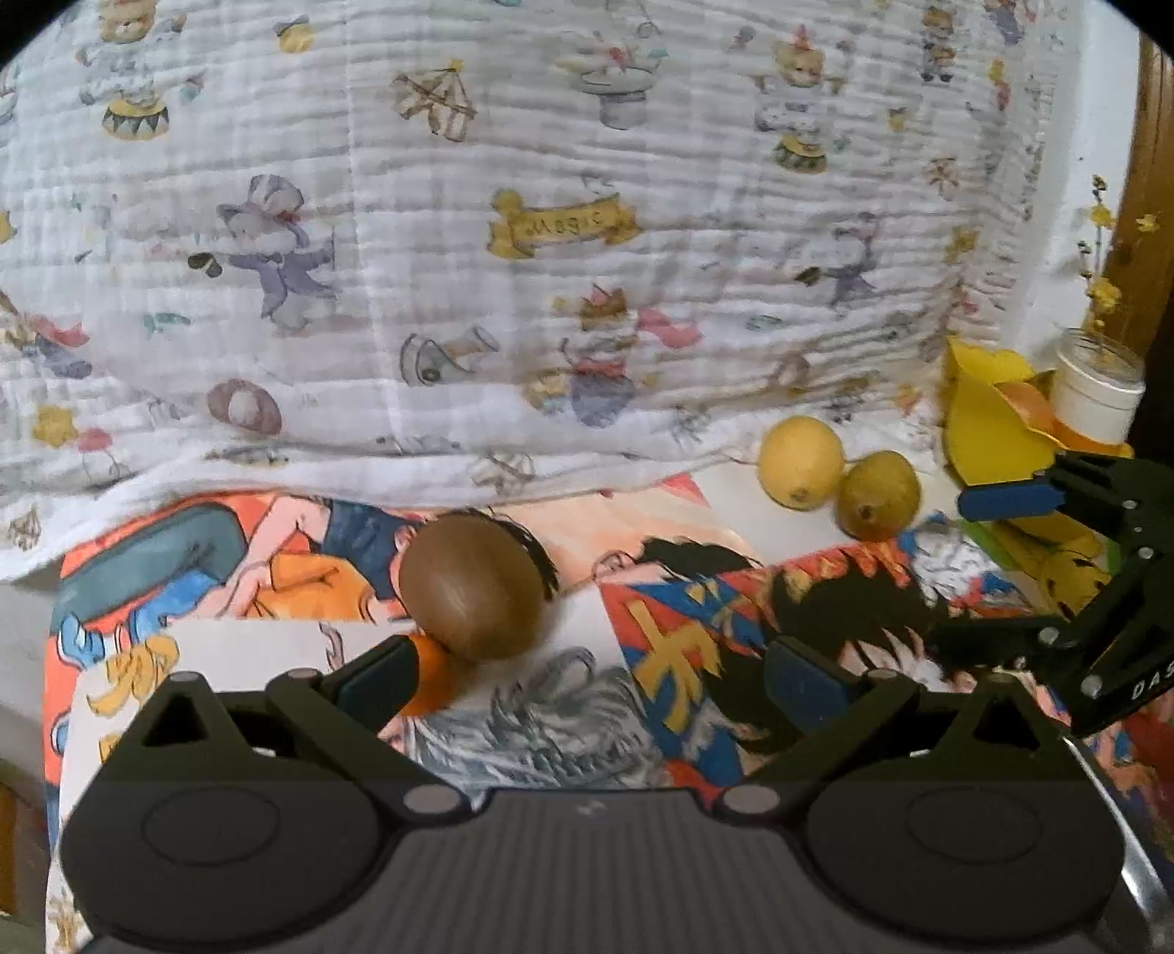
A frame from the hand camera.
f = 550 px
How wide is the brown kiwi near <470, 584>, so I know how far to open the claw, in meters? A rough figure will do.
about 0.06 meters
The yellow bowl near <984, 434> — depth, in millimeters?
about 336 millimeters
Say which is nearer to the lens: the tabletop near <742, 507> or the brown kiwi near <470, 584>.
the brown kiwi
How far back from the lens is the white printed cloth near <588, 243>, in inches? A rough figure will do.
about 9 inches
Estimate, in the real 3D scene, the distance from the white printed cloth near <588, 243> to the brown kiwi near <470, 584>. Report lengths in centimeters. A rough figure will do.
about 16 centimeters
